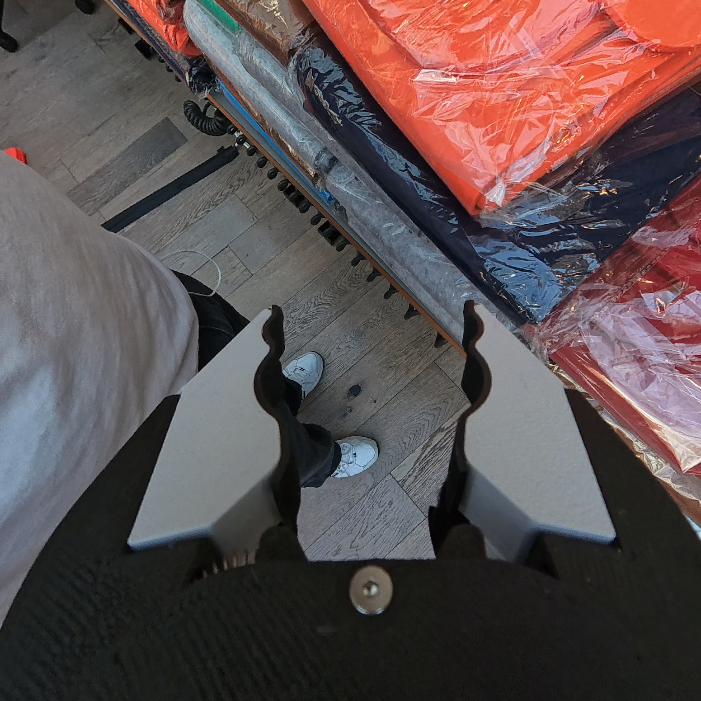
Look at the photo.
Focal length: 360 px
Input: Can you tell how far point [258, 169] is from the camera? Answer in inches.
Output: 56.1 in
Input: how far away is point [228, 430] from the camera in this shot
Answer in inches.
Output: 3.3 in
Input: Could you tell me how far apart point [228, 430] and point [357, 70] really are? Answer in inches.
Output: 10.2 in
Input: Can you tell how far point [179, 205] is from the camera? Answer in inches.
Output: 57.2 in
